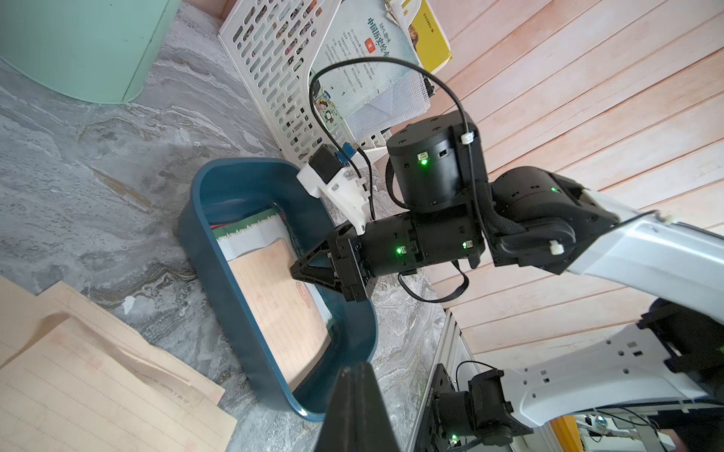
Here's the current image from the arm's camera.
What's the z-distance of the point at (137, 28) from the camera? The point at (137, 28) is at a depth of 7.4 in.
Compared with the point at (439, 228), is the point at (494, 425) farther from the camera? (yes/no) yes
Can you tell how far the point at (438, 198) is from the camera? From the viewpoint of this photo, the point at (438, 198) is 7.9 in away.
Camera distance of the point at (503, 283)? The range from the camera to the point at (503, 283) is 26.2 in.
